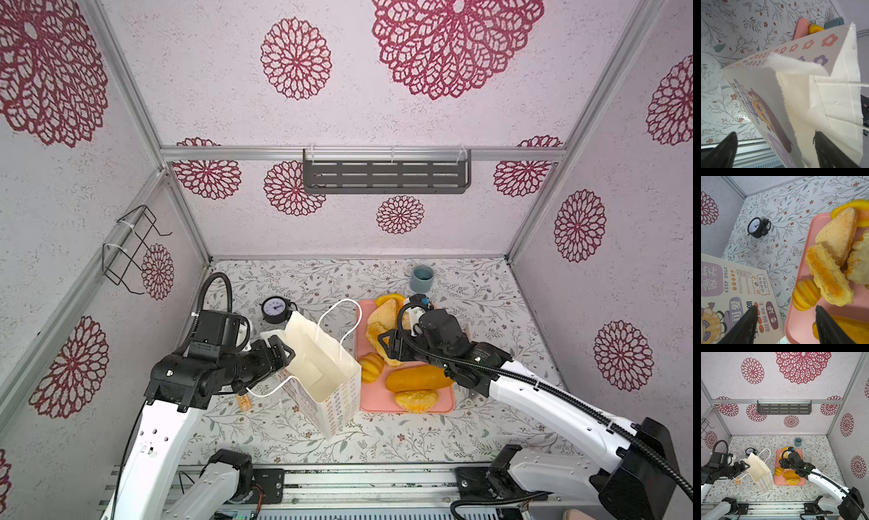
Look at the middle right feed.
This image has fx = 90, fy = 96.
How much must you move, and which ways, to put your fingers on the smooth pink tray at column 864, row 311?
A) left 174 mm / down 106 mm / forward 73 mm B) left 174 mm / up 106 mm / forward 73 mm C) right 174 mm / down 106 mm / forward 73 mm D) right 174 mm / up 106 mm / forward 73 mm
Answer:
C) right 174 mm / down 106 mm / forward 73 mm
